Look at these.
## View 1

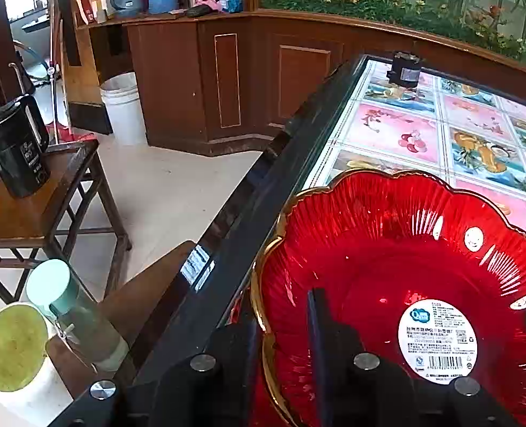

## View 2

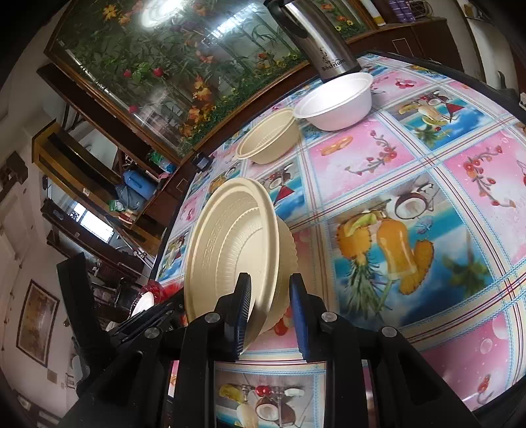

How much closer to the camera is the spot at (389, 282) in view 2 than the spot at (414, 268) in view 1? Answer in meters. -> 0.032
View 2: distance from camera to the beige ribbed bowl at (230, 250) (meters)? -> 0.216
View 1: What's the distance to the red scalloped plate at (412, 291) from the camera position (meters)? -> 0.152
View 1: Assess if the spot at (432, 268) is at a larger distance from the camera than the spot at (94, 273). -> No.
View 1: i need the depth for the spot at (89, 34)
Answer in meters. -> 1.523
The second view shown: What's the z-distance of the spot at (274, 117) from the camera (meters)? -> 0.390
